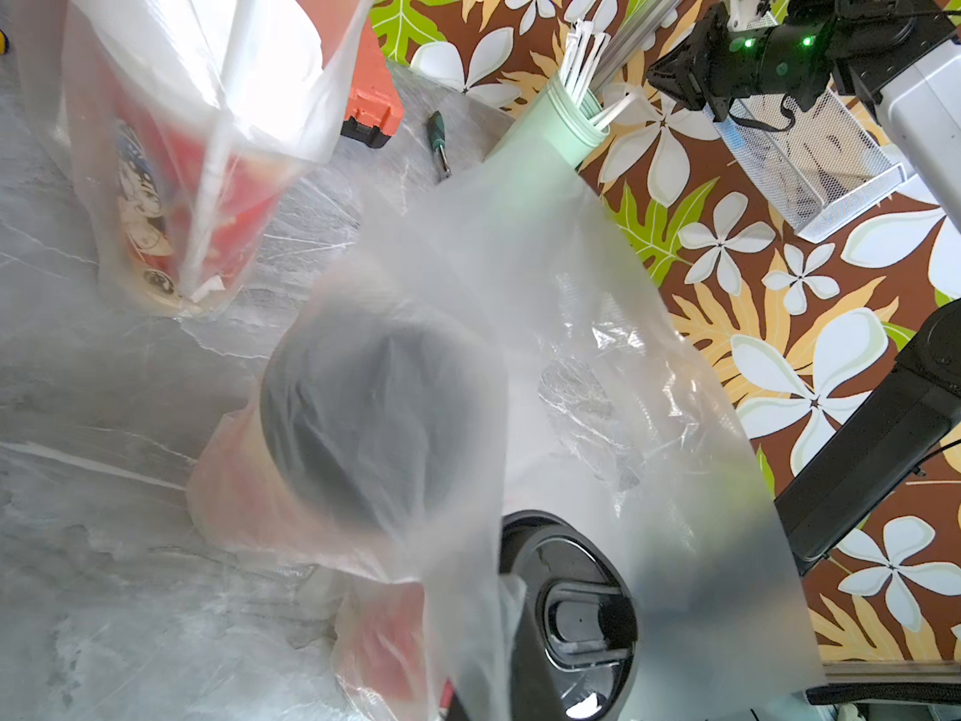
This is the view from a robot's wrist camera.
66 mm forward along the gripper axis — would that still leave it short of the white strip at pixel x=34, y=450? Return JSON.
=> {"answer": true}
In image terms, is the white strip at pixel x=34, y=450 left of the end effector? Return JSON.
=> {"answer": true}
